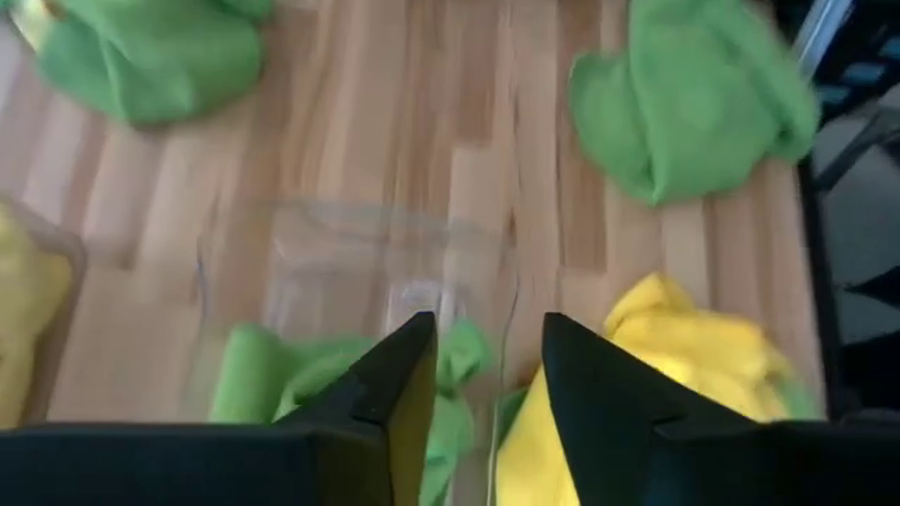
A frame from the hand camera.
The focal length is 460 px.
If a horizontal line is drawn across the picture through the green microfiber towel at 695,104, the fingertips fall below it.
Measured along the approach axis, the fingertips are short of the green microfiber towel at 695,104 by 30.5 centimetres.
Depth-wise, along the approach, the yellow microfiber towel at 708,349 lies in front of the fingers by 16.8 centimetres.
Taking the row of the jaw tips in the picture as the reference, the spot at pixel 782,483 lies below it.
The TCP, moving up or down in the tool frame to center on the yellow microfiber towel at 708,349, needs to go 10.6 centimetres down.
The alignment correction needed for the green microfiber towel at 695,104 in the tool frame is 19.2 centimetres to the right and 4.7 centimetres up.
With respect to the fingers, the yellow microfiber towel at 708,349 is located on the right.
